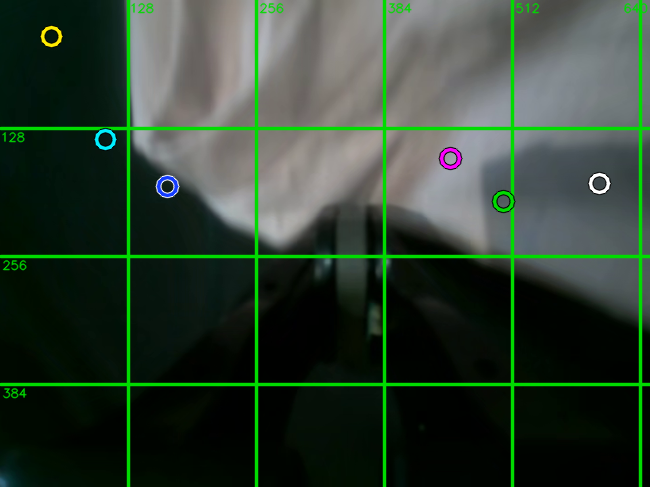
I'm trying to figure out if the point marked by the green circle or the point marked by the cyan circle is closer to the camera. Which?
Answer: The point marked by the green circle
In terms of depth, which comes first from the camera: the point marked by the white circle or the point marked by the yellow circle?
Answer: The point marked by the white circle
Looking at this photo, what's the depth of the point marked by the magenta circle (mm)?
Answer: 108 mm
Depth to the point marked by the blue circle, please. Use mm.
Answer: 160 mm
